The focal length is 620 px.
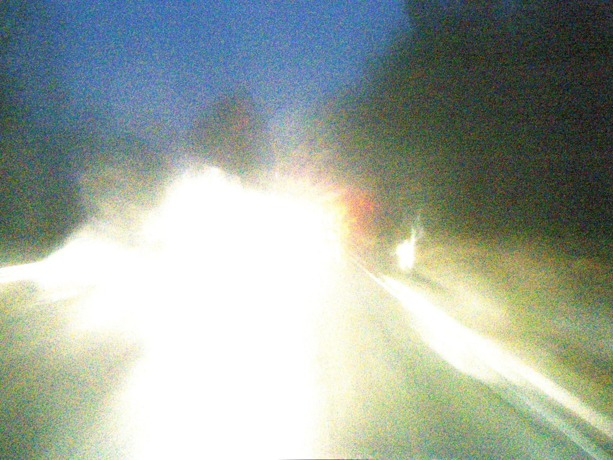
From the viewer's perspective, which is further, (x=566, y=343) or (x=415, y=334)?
(x=415, y=334)

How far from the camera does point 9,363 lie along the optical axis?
22.1ft

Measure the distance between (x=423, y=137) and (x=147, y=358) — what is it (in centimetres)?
3065

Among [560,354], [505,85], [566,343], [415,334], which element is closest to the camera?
[560,354]

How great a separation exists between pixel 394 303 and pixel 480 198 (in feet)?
51.2

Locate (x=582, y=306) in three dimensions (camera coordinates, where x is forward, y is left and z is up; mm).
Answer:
(10965, -4951, -1318)

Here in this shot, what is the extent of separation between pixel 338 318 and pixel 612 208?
8.17 m

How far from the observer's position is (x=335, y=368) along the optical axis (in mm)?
6525

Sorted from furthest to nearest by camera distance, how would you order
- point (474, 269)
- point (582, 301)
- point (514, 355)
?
point (474, 269)
point (582, 301)
point (514, 355)

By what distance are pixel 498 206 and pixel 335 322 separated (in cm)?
1582

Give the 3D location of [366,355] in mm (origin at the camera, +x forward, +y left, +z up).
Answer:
(7107, -696, -1380)

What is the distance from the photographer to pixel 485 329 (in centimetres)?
840

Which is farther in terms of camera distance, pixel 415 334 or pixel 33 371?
pixel 415 334

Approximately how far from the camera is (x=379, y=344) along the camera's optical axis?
303 inches

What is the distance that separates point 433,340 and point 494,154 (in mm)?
18984

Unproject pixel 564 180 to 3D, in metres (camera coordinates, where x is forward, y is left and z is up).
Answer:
(17.86, -7.55, 1.37)

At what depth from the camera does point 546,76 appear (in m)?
19.9

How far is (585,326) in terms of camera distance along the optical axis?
8679mm

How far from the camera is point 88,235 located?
645 inches

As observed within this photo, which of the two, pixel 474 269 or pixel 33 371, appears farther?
pixel 474 269

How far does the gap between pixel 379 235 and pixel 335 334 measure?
11.2 m

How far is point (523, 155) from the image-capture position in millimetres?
23771

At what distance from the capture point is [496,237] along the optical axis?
24001mm
